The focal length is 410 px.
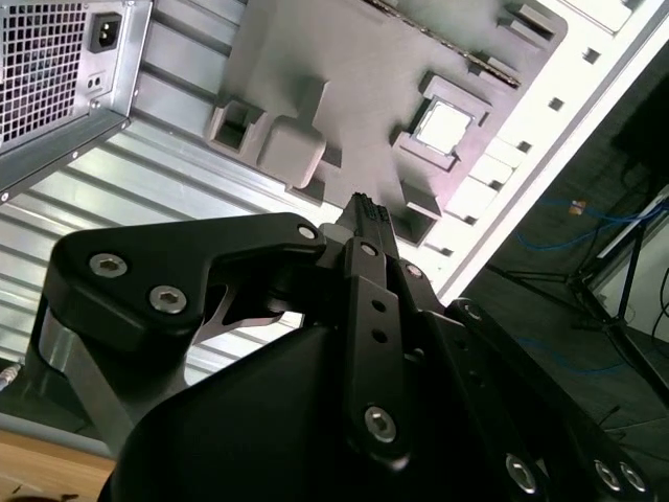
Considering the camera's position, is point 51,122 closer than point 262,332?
Yes

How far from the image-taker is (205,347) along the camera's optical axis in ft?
1.613

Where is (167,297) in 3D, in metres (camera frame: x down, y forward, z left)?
(0.009, 0.077, 0.031)

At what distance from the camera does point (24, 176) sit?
9.09 inches

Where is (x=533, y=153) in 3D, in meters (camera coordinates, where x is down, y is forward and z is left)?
(-0.083, 0.355, -0.173)

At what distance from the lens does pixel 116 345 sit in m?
0.072

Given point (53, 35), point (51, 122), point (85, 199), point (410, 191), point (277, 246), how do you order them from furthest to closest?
point (85, 199) > point (410, 191) > point (51, 122) > point (53, 35) > point (277, 246)

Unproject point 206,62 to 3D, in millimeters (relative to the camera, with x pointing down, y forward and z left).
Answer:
(-147, 324, 100)

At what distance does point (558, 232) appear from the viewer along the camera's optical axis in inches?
53.26

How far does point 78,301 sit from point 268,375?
3.5cm

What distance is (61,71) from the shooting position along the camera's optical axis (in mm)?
249

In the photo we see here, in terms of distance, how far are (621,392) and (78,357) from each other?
2.209 m

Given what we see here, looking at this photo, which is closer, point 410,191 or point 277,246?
point 277,246

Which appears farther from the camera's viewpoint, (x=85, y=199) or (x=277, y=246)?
(x=85, y=199)

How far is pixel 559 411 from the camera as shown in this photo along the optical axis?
9.1 cm

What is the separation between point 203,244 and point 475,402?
6.5 cm

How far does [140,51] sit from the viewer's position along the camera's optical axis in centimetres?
31.2

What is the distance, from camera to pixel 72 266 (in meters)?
0.072

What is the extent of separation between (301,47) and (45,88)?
0.172 metres

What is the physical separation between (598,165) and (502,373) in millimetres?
1380

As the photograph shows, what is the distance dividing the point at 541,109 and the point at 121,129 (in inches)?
13.56

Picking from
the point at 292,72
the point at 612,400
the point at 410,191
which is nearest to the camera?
the point at 292,72

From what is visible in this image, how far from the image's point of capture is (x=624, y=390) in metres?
1.756
